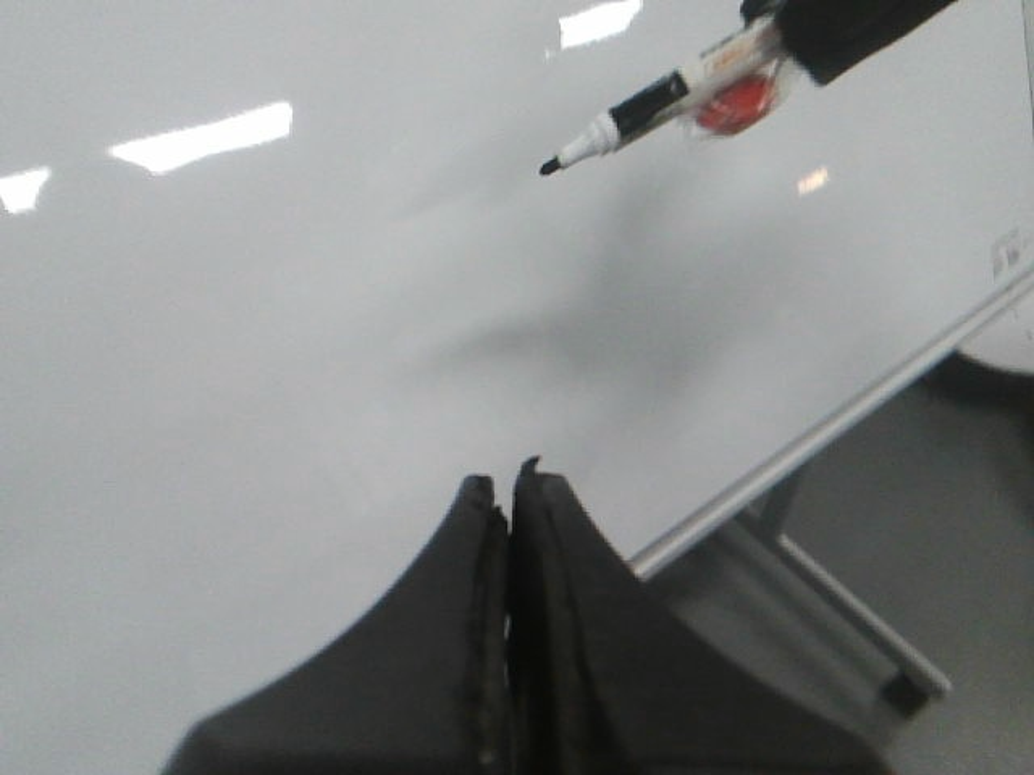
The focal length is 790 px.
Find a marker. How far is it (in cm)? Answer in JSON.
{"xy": [687, 87], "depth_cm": 27.7}
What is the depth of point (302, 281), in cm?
33.6
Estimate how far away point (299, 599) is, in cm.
34.9
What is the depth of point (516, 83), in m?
0.38
